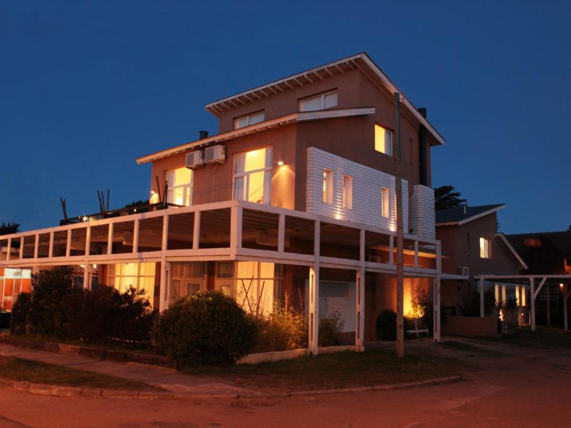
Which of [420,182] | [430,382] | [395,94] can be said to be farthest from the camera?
[420,182]

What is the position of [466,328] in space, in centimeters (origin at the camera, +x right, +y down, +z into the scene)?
(801, 504, 2408)

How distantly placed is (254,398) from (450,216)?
2163 centimetres

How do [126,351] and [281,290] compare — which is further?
[281,290]

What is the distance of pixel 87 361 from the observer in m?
13.6

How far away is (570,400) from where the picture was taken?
10.1m

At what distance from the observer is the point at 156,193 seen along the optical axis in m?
23.0

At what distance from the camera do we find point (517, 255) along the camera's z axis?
32.4 metres

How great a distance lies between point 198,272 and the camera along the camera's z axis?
800 inches

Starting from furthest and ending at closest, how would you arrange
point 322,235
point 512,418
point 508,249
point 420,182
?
point 508,249, point 420,182, point 322,235, point 512,418

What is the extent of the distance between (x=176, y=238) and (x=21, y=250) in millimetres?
5636

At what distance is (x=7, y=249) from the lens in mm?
21216

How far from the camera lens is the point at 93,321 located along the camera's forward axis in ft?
49.0

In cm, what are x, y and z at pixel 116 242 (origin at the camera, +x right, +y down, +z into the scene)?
(-707, 121, 2301)

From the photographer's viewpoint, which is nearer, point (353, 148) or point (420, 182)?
point (353, 148)

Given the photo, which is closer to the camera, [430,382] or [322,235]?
[430,382]

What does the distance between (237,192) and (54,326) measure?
733 cm

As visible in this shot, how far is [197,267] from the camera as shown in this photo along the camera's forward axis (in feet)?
66.8

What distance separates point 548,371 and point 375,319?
7.25 metres

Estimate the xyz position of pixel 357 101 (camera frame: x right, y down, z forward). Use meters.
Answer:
(2.73, -4.24, 20.63)

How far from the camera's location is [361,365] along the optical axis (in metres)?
13.4

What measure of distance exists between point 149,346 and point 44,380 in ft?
13.8

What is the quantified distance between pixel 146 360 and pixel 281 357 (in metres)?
3.25
